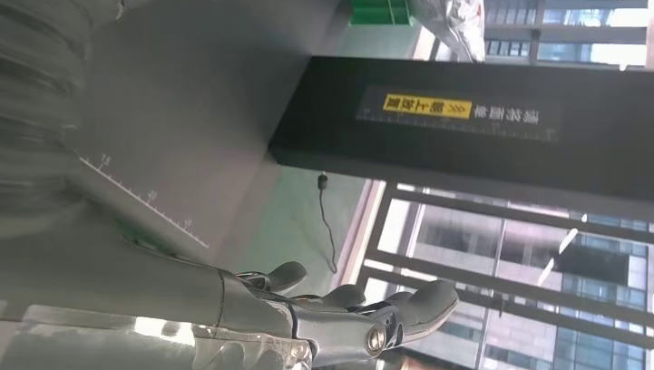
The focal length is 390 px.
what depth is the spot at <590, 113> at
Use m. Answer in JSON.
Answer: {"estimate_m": 0.329}
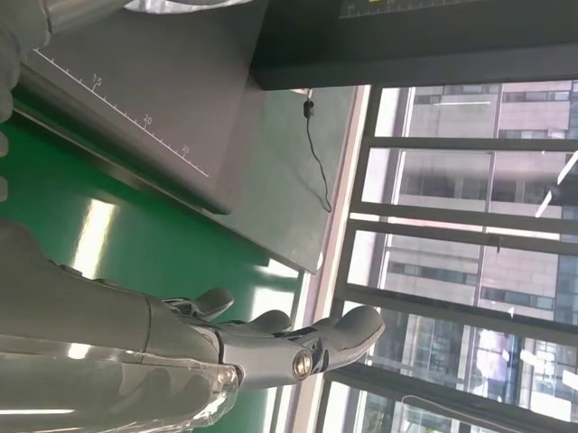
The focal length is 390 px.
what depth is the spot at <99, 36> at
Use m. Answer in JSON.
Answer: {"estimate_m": 0.247}
